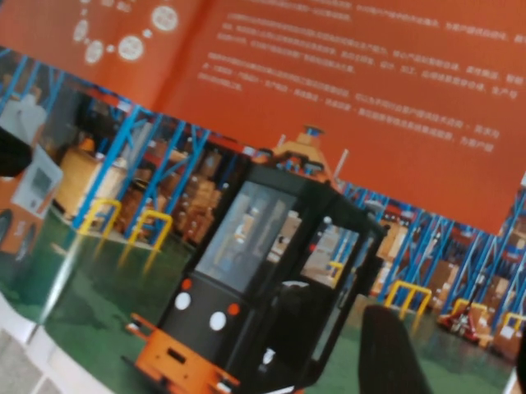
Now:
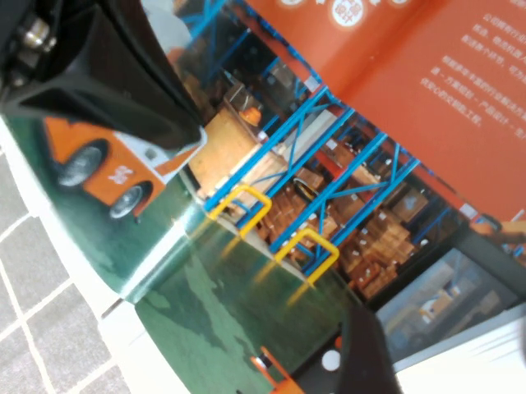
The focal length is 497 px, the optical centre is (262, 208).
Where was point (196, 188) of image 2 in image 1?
[62, 213]
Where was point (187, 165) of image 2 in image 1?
[54, 198]
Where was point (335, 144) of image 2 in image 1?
[154, 143]
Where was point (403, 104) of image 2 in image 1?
[193, 96]
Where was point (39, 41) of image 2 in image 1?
out of view
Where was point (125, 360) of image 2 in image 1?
[52, 370]
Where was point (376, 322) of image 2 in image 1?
on the gripper
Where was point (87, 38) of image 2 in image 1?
out of view
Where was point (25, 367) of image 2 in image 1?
out of view
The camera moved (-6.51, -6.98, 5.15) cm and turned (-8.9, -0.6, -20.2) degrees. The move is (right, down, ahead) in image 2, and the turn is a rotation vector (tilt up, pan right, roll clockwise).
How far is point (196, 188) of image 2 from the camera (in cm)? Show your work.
Match in image 1: (62, 213)
Lens distortion: small
Without the rotation = (62, 213) rotated by (8.9, 0.6, 20.2) degrees = (88, 67)
Shift in y = 67 - 188 = -121 px
Pixels from centre = 67 - 208 = -141 px
Depth = (focal length * move down - pixels from centre * move ahead) / shift = (497 * (-6.98) - (-141) * 5.15) / (-121) = (-3469.06 - (-726.15)) / (-121) = -2742.91 / (-121) = 22.7 cm
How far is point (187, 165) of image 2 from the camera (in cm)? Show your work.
Match in image 1: (54, 198)
Lens distortion: small
Without the rotation = (54, 198) rotated by (8.9, 0.6, 20.2) degrees = (85, 49)
Shift in y = 49 - 165 = -116 px
Pixels from centre = 49 - 208 = -159 px
Depth = (focal length * move down - pixels from centre * move ahead) / shift = (497 * (-6.98) - (-159) * 5.15) / (-116) = (-3469.06 - (-818.85)) / (-116) = -2650.21 / (-116) = 22.8 cm
